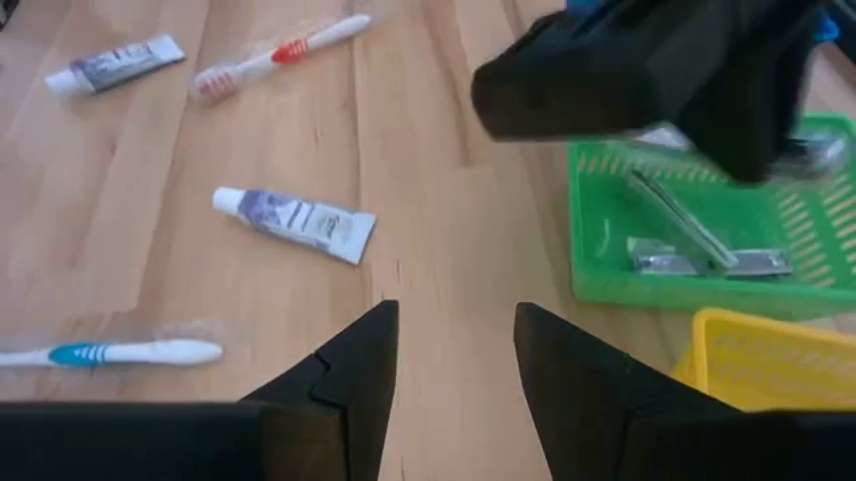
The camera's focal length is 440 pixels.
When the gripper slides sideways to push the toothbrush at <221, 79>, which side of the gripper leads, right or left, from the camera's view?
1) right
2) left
2
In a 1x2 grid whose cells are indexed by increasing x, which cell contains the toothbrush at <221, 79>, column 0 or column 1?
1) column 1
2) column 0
2
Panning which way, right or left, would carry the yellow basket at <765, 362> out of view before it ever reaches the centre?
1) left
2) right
1
